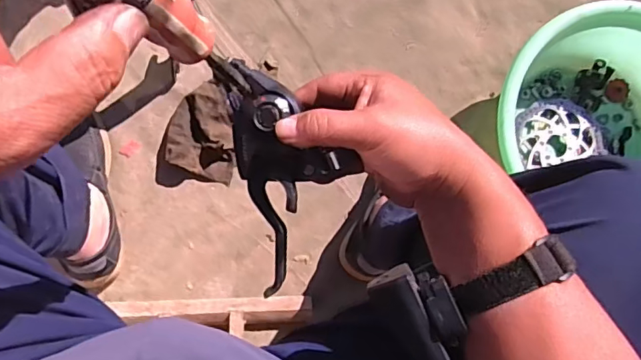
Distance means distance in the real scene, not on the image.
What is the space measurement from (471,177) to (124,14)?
218mm

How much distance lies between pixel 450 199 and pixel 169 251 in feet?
1.812

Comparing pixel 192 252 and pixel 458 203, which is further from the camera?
pixel 192 252

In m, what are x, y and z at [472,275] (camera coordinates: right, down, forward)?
(0.092, 0.058, 0.313)

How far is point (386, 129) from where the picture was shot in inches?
12.34

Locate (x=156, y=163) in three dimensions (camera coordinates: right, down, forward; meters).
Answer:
(-0.247, -0.025, 0.778)

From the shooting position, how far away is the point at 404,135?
1.029 feet

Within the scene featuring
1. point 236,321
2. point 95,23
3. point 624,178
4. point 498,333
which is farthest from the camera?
point 236,321

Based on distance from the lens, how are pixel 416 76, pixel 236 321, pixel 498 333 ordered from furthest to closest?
pixel 416 76
pixel 236 321
pixel 498 333

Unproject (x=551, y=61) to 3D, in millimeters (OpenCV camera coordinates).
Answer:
(368, -188, 822)

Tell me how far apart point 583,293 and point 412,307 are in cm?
9.8

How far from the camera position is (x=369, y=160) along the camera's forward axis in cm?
32.3

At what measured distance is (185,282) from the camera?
768 millimetres

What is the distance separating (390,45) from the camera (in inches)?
32.16

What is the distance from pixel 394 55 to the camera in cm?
81.6

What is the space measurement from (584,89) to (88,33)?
837 mm

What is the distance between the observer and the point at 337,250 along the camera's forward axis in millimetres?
794

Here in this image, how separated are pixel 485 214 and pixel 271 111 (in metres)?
0.149

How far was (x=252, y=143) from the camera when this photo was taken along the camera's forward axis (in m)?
0.347

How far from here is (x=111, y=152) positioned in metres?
0.768

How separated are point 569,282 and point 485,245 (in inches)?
2.04

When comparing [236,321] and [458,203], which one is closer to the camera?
[458,203]

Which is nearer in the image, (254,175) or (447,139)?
(447,139)
